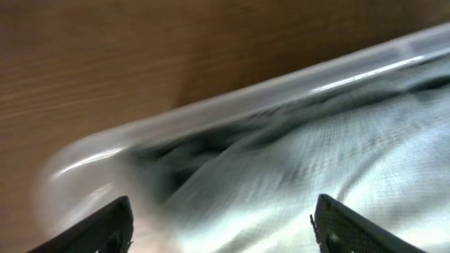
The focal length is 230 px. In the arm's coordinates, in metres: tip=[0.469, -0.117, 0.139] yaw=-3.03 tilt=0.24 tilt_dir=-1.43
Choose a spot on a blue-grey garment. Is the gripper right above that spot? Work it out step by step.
Blue-grey garment: pixel (352, 144)
Where the gripper would land: (227, 130)
Error right in the image ≈ 0.128 m
Error up in the image ≈ -0.013 m
Image right, in the arm's axes = (cos(yaw), sin(yaw)) = (cos(-3.03), sin(-3.03)) = (-0.994, -0.111)
Image up, in the arm's axes = (-sin(yaw), cos(yaw)) = (0.111, -0.994)
Move = error right · image right + error up · image up = 0.128 · (-0.994, -0.111) + (-0.013) · (0.111, -0.994) = (-0.129, -0.001) m
New position = tip + move = (0.469, -0.117) + (-0.129, -0.001) = (0.340, -0.118) m
Distance to move = √((-0.129)² + (-0.001)²) = 0.129 m
Lined up (within 0.02 m)? 0.129 ≥ 0.02, so no
